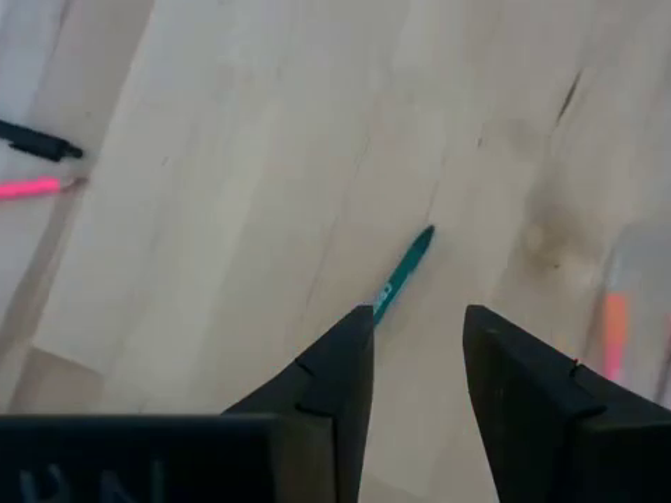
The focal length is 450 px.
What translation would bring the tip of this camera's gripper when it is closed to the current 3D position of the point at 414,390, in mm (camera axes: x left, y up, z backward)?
(-23, -55, -133)

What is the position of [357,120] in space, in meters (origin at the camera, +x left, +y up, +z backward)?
(-0.012, 0.072, -0.251)

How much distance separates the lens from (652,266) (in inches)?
8.87

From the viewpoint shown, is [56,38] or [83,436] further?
[56,38]

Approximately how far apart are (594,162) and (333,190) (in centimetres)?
14.3

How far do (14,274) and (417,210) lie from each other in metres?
0.233

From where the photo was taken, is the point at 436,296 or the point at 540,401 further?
the point at 436,296

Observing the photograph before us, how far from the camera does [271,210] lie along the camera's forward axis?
0.840 ft

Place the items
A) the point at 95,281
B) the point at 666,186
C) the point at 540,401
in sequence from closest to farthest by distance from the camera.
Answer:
the point at 540,401 → the point at 666,186 → the point at 95,281

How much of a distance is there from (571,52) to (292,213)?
176 mm

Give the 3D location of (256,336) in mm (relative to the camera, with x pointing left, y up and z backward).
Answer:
(43, -47, -254)

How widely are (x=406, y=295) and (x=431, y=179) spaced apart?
6.5 centimetres

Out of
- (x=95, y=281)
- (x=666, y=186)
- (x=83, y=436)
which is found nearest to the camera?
(x=83, y=436)

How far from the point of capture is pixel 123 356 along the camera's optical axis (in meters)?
0.265

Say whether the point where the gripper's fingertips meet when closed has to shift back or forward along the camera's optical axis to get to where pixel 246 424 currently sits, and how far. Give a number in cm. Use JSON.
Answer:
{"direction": "back", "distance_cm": 7.1}

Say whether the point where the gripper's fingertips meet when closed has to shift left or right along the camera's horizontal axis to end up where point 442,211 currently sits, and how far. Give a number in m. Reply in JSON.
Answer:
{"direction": "right", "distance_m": 0.038}

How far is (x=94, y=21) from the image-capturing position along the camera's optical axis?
27.5 centimetres

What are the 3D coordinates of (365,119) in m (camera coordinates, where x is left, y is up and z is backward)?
(-0.017, 0.073, -0.250)

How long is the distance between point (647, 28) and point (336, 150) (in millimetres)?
183

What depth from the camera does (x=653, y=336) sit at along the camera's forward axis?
0.734ft

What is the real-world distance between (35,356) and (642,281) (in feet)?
1.114

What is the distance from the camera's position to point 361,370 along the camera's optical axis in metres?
0.088

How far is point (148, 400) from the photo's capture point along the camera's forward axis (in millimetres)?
261

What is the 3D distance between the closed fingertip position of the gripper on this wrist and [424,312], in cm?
13.7

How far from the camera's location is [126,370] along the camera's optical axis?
26.4 cm

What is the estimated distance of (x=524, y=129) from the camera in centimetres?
23.8

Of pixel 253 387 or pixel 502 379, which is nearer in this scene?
pixel 502 379
